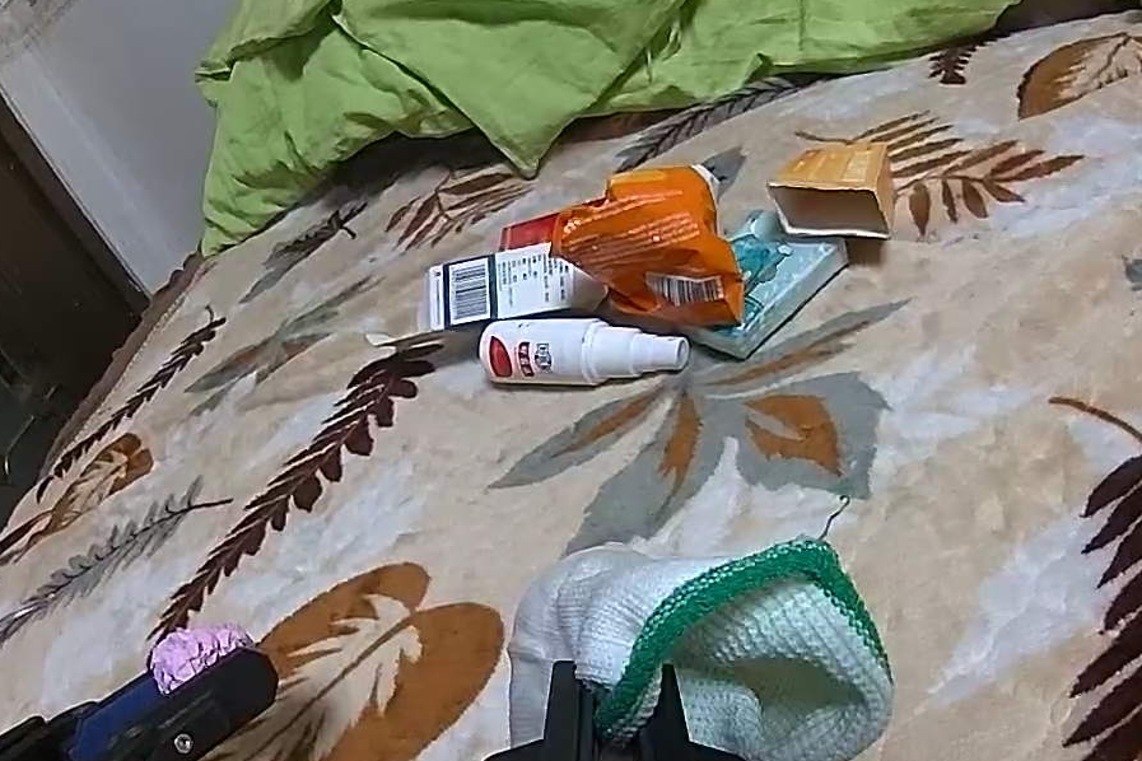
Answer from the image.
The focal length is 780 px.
| the white bottle depth value | 34.6 cm |
| the orange wrapper depth estimate | 29.5 cm |
| the orange wrapper span across | 6.9 cm |
